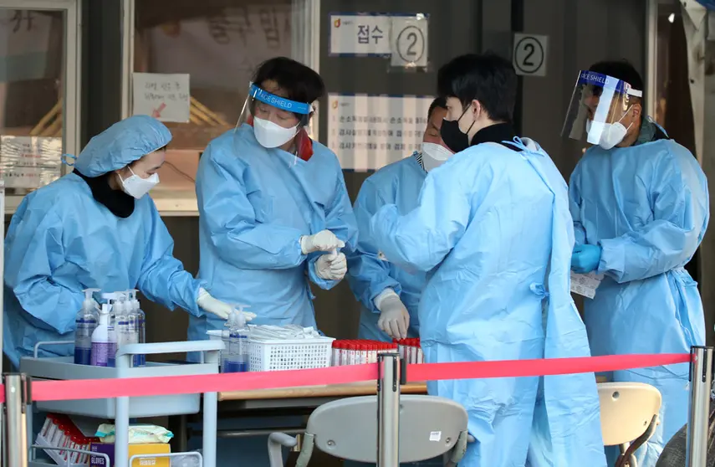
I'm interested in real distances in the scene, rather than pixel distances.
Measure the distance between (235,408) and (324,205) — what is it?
1.85 meters

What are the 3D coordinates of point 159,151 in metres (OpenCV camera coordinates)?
(-0.72, -0.30, 7.25)

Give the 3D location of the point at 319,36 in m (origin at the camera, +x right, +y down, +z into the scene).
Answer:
(-0.21, -1.07, 10.77)

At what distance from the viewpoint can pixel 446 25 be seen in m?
11.1

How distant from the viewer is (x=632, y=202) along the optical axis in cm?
809

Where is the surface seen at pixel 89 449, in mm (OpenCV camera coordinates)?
(-824, 663, 6082)

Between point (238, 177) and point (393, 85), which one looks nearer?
point (238, 177)

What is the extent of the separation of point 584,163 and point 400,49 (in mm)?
2588

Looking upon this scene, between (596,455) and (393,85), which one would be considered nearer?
(596,455)

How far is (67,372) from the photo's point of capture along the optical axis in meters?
6.11

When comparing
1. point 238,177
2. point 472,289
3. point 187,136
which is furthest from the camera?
point 187,136

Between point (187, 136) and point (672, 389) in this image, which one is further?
point (187, 136)

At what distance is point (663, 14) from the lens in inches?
456

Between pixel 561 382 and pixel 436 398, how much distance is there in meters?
0.58

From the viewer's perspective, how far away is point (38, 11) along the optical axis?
404 inches

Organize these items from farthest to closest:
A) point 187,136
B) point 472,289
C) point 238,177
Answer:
point 187,136 > point 238,177 > point 472,289

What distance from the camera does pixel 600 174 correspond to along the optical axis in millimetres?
8336

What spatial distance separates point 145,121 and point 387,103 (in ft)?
12.6

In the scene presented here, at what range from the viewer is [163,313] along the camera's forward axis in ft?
34.9

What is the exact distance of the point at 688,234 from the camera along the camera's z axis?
7687 millimetres

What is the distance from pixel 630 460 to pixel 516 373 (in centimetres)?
157

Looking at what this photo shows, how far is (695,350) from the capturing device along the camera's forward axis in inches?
242

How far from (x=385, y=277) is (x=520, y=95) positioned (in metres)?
3.69
